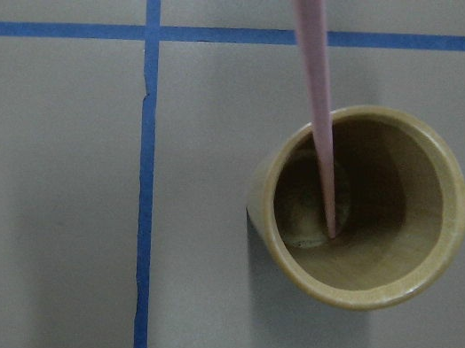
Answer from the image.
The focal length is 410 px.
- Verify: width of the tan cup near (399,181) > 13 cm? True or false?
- false
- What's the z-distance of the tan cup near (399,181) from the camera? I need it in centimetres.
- 20.4 cm
